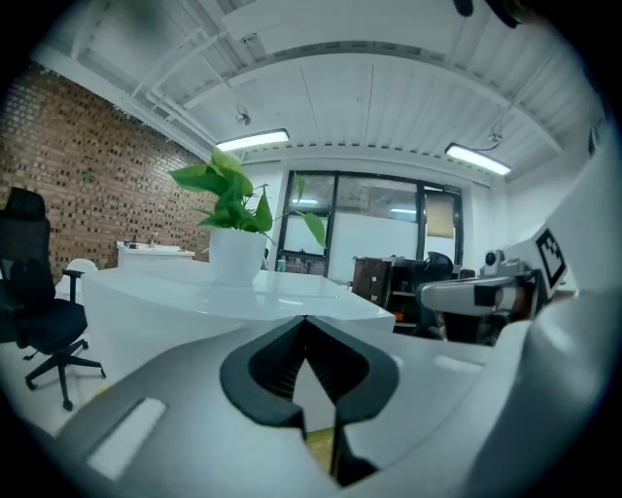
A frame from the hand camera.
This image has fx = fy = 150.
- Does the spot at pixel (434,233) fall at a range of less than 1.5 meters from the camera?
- no
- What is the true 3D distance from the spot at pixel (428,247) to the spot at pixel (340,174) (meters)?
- 2.15 meters
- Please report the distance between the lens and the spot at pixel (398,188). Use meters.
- 2.41 meters
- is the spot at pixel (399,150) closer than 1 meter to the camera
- no
